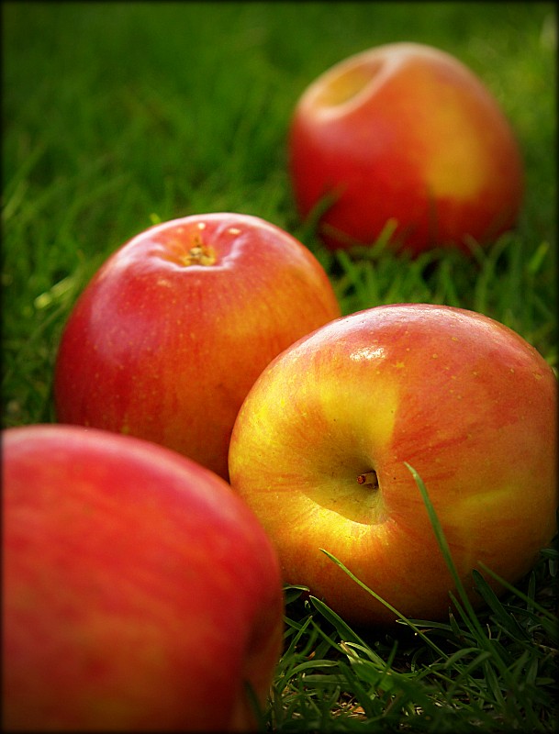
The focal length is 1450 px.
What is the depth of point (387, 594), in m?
0.319
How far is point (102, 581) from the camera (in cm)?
25.4
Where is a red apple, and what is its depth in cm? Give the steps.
Position in the image: (186, 329)
Opposite edges: (60, 420), (299, 244)
Size in pixels = √((299 - 60)² + (420 - 244)²) = 297 px
Physical size ≈ 7.4 cm
Distance = focal length × physical size / size in pixels = 1450 × 7.4 / 297 = 36.1 cm
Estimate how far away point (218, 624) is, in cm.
25.9
